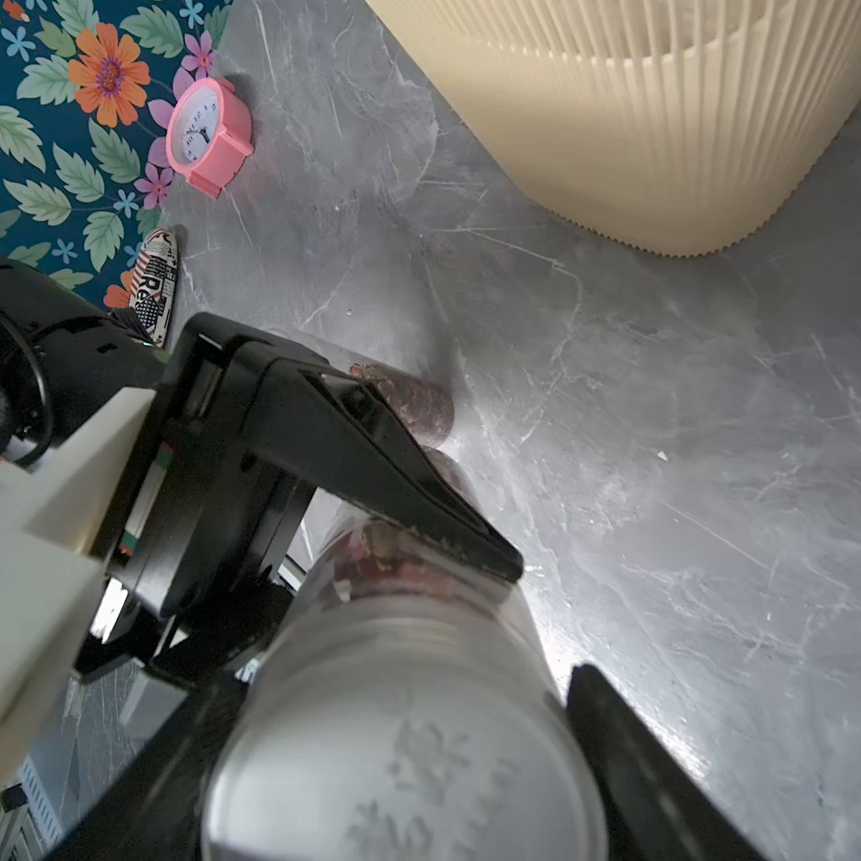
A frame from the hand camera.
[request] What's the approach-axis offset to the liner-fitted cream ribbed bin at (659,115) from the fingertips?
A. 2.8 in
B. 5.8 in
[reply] B
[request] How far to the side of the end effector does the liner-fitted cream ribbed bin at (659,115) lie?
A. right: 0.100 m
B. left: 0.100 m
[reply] A
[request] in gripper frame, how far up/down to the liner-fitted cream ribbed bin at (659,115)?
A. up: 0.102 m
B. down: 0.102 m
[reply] A
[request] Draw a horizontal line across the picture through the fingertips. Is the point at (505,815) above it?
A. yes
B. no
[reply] B
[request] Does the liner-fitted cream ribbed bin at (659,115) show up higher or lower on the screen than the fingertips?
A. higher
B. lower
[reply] A
